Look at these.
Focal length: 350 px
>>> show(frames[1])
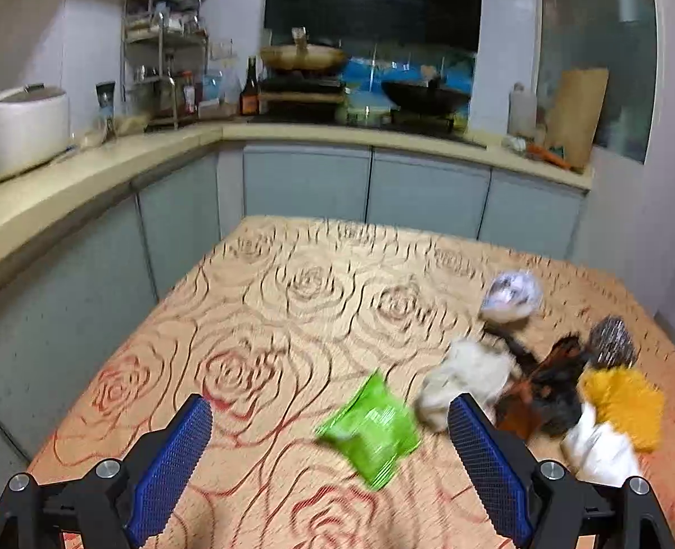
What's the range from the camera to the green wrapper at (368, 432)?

0.185 m

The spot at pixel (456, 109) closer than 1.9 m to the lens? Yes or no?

yes

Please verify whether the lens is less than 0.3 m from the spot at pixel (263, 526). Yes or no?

yes

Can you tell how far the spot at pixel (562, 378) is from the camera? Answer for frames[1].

0.186 m

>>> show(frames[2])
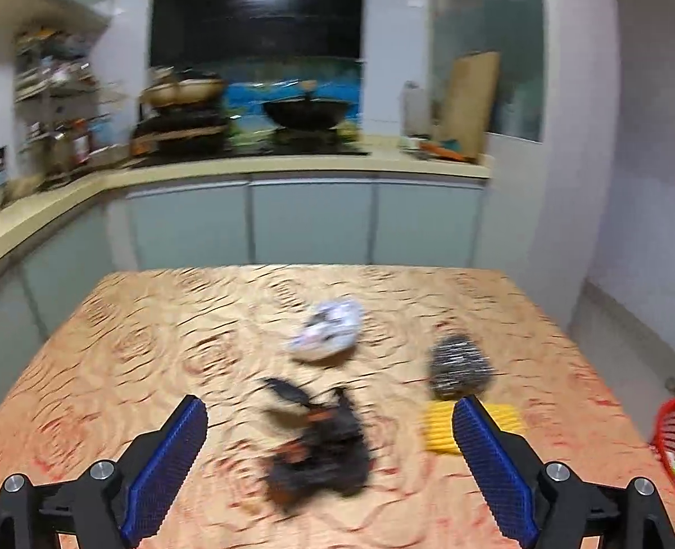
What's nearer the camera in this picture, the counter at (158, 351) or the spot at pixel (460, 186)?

the counter at (158, 351)

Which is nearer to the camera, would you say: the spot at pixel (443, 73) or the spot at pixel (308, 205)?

the spot at pixel (308, 205)

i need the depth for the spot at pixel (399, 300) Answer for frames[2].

0.437 m

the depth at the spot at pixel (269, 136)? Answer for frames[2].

1.307 m

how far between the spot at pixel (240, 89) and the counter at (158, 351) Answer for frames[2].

1.302 m

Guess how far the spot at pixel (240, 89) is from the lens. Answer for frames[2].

1.272 m

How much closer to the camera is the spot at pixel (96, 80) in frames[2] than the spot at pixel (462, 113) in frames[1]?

0.350 m

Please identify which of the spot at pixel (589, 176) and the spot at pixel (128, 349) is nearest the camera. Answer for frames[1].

the spot at pixel (128, 349)

